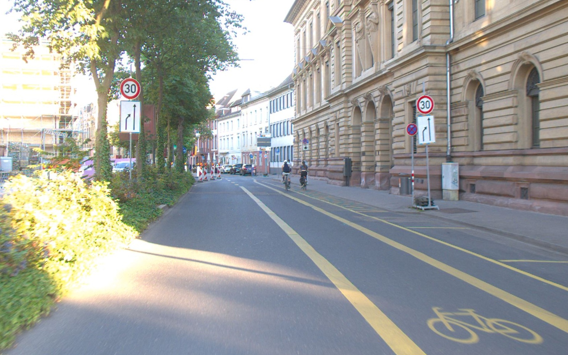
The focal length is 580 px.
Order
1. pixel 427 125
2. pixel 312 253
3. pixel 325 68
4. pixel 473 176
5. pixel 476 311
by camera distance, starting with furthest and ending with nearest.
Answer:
1. pixel 325 68
2. pixel 473 176
3. pixel 427 125
4. pixel 312 253
5. pixel 476 311

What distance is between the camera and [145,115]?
18.7 metres

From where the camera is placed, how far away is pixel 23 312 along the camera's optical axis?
5.22 m

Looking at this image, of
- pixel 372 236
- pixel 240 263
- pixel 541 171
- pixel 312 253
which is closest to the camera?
pixel 240 263

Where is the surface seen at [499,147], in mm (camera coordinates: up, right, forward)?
(967, 7270, 19594)

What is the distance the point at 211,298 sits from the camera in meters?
6.76

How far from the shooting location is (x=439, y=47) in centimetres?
2268

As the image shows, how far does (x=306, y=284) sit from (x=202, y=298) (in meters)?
1.41

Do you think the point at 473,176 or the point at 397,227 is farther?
the point at 473,176

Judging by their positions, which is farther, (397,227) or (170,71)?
(170,71)

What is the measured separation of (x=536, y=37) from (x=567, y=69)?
1800mm

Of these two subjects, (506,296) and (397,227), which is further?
(397,227)

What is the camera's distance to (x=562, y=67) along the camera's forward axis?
52.4 feet

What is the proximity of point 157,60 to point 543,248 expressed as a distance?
18387mm

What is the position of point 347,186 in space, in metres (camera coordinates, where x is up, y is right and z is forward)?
(-0.52, 3.77, 34.28)

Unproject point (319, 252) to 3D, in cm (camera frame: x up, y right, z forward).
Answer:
(-124, 61, 1008)

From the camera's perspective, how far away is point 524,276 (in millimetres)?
8279

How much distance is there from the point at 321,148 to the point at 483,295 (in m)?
41.4

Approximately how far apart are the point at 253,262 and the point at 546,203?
10994mm

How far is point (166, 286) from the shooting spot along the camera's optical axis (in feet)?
23.5

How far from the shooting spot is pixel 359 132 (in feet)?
117

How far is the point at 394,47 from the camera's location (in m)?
28.4

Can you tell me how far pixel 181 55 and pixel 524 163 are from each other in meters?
14.1
